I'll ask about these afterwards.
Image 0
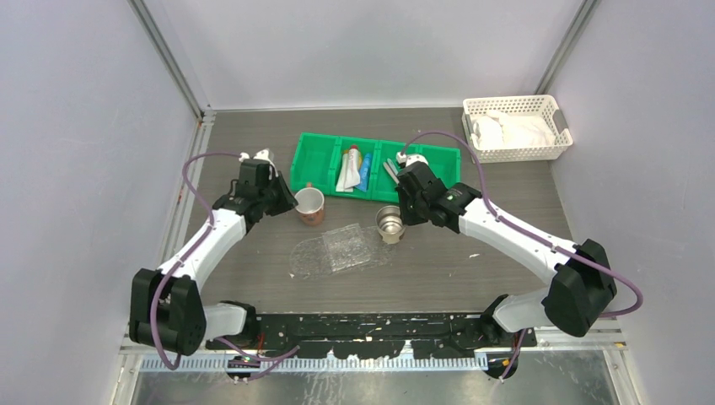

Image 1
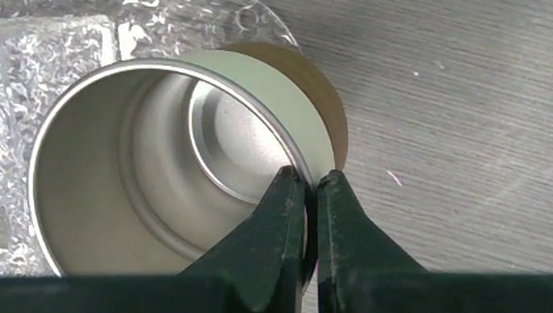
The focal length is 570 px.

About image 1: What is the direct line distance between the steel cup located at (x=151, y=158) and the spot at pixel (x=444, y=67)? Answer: ~139 millimeters.
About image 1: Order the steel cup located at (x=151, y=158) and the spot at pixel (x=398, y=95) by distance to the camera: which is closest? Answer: The steel cup located at (x=151, y=158).
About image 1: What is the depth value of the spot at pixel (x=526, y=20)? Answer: ~236 millimeters.
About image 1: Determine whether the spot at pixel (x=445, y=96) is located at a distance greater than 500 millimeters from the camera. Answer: No.
